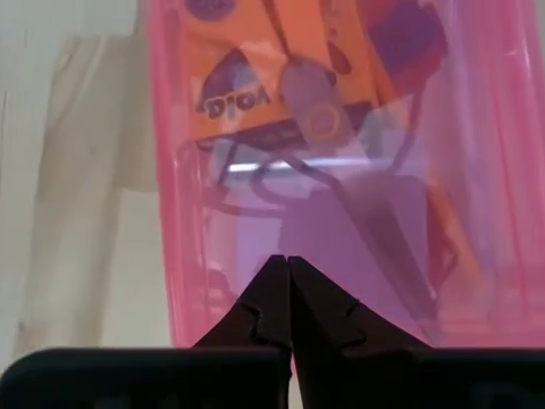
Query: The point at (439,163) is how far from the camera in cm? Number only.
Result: 15.6
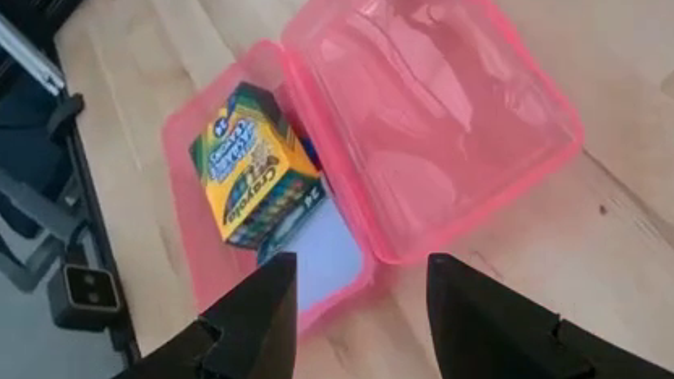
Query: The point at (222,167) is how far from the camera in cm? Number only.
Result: 37.5
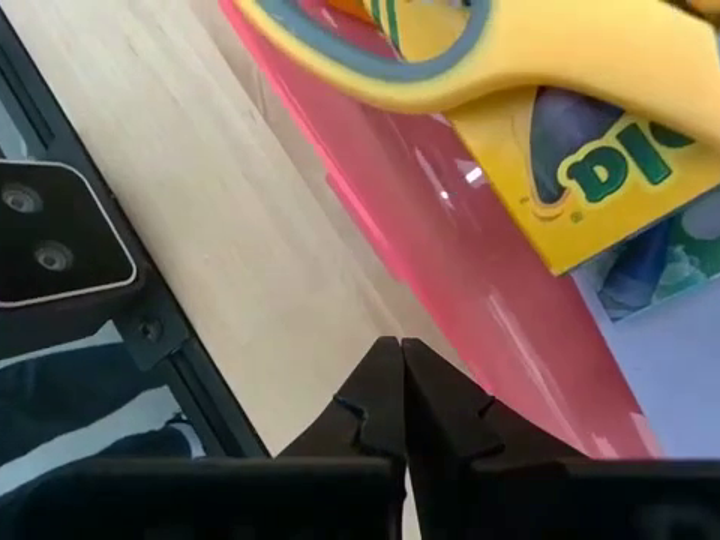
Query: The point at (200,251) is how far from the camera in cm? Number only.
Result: 14.8
